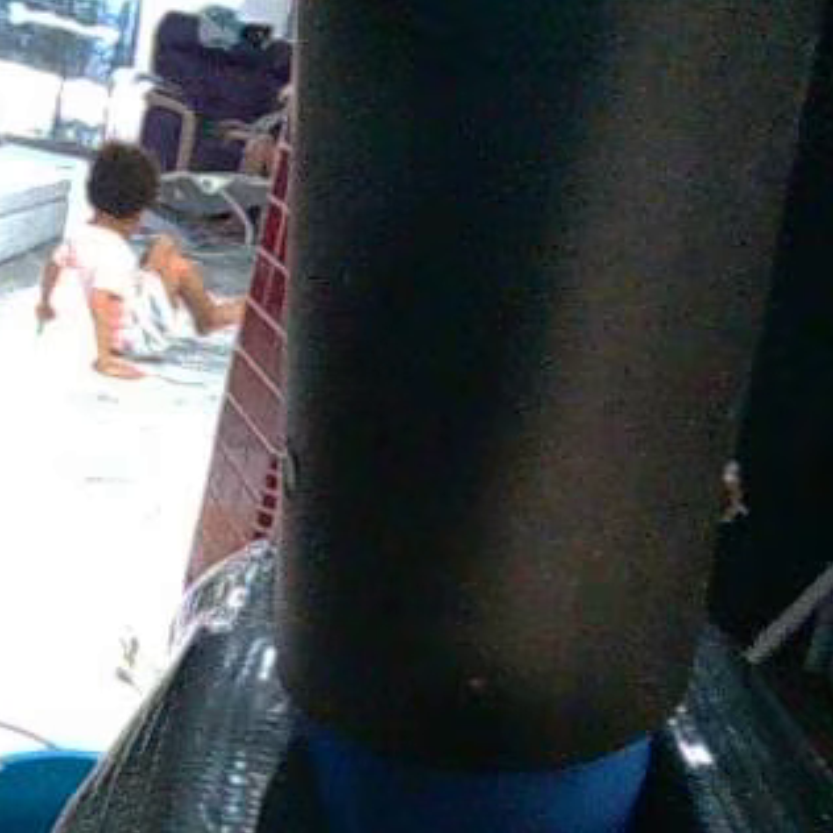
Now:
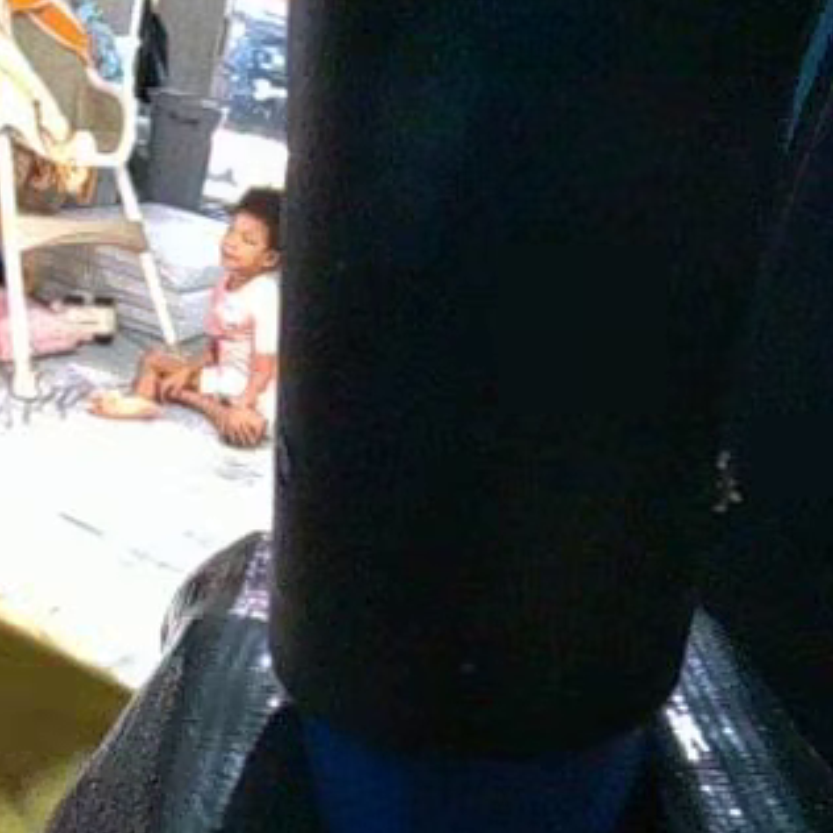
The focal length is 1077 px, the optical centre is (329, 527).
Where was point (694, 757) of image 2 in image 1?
on the gripper
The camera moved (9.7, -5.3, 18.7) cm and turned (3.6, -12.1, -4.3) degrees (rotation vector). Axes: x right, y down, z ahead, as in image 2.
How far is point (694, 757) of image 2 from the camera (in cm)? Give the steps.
In image 1: it moves with the camera, so can't triangulate
Estimated depth ≈ 6.1 cm
